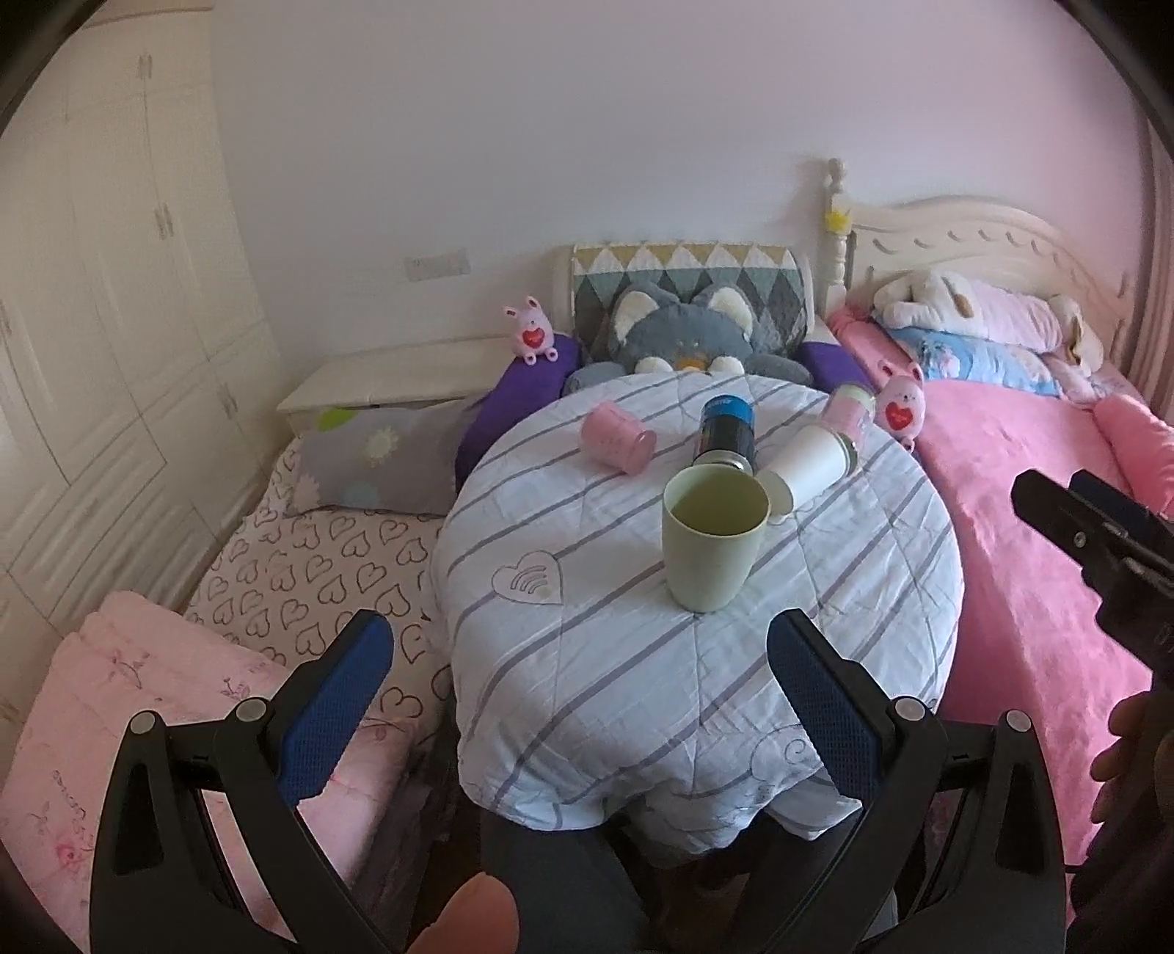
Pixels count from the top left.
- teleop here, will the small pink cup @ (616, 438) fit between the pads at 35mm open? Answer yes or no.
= no
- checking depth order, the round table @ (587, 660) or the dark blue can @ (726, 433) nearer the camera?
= round table
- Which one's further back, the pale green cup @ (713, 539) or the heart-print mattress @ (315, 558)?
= heart-print mattress
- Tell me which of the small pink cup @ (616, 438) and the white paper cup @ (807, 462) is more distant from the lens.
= small pink cup
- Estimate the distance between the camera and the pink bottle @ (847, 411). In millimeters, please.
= 450
